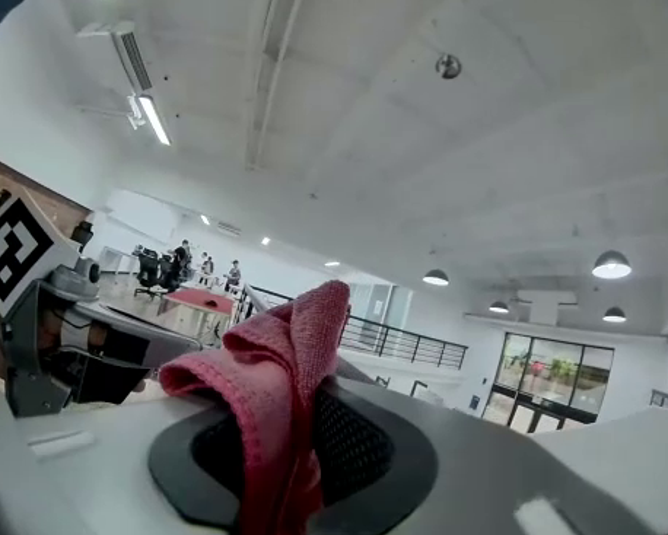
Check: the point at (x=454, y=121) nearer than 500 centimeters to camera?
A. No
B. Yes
B
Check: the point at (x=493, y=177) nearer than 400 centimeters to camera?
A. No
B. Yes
B
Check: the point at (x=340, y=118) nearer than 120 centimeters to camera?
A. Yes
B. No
B
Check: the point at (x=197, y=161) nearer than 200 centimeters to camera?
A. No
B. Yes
A
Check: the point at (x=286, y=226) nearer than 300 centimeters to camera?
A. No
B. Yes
A
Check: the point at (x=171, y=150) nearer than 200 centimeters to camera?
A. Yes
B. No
B
